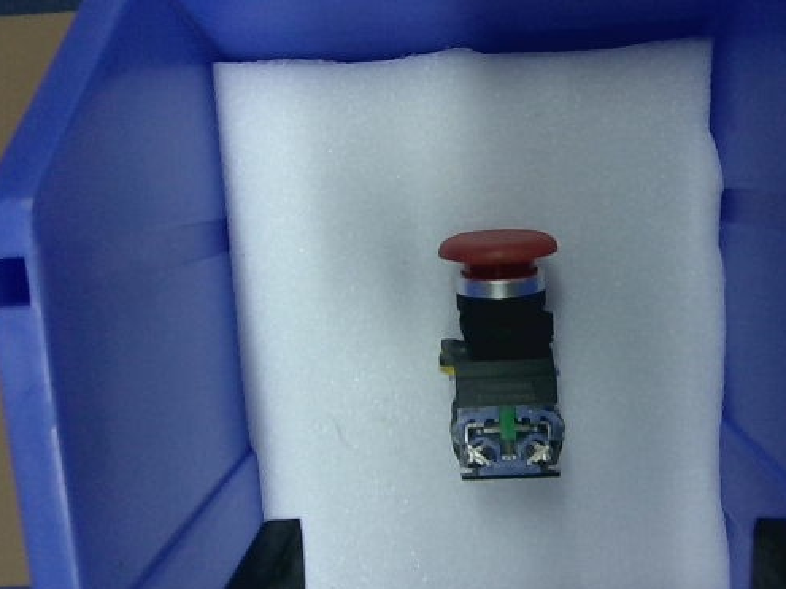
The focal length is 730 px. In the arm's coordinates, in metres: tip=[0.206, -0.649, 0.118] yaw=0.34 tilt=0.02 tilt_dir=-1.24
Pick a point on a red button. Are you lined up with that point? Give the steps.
Red button: at (504, 346)
Where the gripper would land: (516, 418)
Offset right in the picture ≈ -0.003 m
Offset up in the picture ≈ 0.023 m
Picture right, in the arm's axes = (cos(yaw), sin(yaw)) = (cos(0.34), sin(0.34)) = (0.943, 0.333)
Picture up, in the arm's axes = (-sin(yaw), cos(yaw)) = (-0.333, 0.943)
Move = offset right × picture right + offset up × picture up = -0.003 × (0.943, 0.333) + 0.023 × (-0.333, 0.943) = (-0.010, 0.021) m
New position = tip + move = (0.206, -0.649) + (-0.010, 0.021) = (0.196, -0.628) m
Length of the move = √((-0.010)² + 0.021²) = 0.023 m
Lined up (within 0.02 m)? 0.023 ≥ 0.02, so no
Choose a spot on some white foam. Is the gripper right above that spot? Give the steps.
White foam: at (329, 234)
Where the gripper would land: (516, 418)
Offset right in the picture ≈ -0.063 m
Offset up in the picture ≈ 0.058 m
Picture right, in the arm's axes = (cos(yaw), sin(yaw)) = (cos(0.34), sin(0.34)) = (0.943, 0.333)
Picture up, in the arm's axes = (-sin(yaw), cos(yaw)) = (-0.333, 0.943)
Move = offset right × picture right + offset up × picture up = -0.063 × (0.943, 0.333) + 0.058 × (-0.333, 0.943) = (-0.079, 0.034) m
New position = tip + move = (0.206, -0.649) + (-0.079, 0.034) = (0.127, -0.615) m
Length of the move = √((-0.079)² + 0.034²) = 0.086 m
Lined up (within 0.02 m)? 0.086 ≥ 0.02, so no
